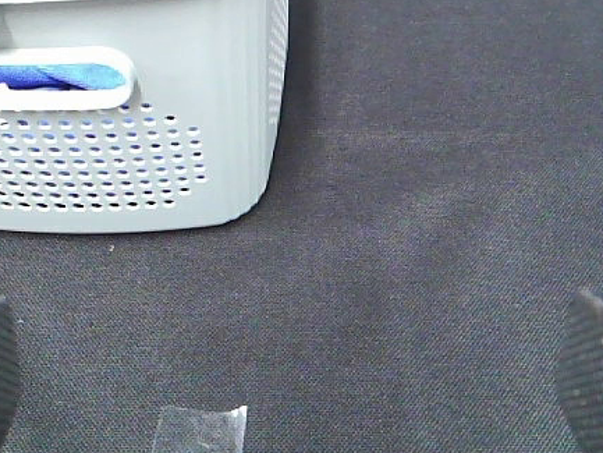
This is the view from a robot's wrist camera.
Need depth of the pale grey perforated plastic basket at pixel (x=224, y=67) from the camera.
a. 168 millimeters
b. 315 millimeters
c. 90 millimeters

b

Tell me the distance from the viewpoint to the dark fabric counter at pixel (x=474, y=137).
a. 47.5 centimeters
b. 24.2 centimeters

a

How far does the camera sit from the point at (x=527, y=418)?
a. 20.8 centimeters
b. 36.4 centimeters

b

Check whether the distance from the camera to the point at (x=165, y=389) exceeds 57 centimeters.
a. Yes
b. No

b

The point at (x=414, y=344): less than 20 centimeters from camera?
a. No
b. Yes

a

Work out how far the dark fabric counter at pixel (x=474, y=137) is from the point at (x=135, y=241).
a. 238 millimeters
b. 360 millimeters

a

